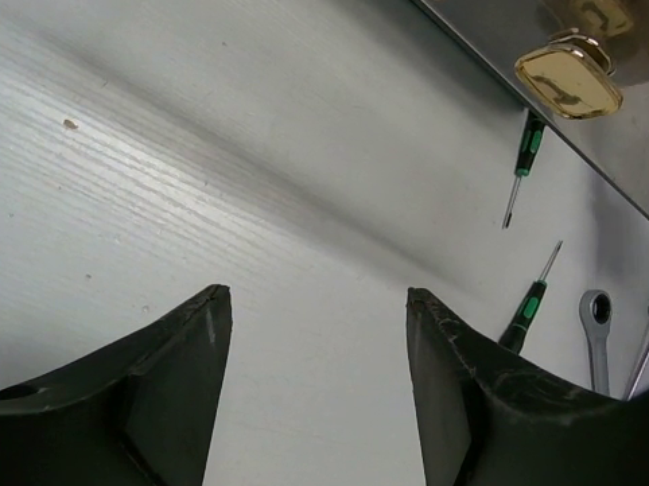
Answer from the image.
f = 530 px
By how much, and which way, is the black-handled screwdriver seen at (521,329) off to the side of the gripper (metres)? Approximately 0.159 metres to the right.
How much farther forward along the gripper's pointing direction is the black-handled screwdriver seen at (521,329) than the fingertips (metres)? 0.140 metres more.
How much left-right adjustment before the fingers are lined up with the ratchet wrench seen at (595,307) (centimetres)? Approximately 25.3 centimetres to the right.
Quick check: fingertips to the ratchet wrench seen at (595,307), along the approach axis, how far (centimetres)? Around 18.9 centimetres to go.
